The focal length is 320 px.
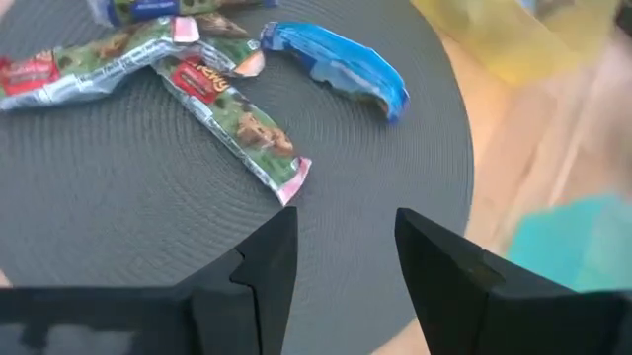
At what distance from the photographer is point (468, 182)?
0.285m

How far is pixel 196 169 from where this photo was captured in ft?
0.736

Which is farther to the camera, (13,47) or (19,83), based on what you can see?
(13,47)

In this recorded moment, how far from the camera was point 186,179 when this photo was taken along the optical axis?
0.221 metres

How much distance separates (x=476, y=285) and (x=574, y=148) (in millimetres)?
365

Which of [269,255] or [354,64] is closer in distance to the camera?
[269,255]

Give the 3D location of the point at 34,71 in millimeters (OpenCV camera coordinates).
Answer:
(-171, -63, 189)

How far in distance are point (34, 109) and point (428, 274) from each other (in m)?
0.256

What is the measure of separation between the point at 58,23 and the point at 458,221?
1.122 ft

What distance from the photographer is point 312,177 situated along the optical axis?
24.7 cm

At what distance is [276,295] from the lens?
8.1 centimetres

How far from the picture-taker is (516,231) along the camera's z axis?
28.9 cm

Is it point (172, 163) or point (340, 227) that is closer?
point (172, 163)

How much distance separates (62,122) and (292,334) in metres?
0.212

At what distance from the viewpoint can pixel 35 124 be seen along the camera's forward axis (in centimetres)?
20.3

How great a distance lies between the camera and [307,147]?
250mm

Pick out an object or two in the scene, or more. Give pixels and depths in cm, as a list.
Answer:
- blue bar [336,60]: 23.7 cm

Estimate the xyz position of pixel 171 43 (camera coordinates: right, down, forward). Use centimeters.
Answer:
(-9.3, -8.5, 20.2)
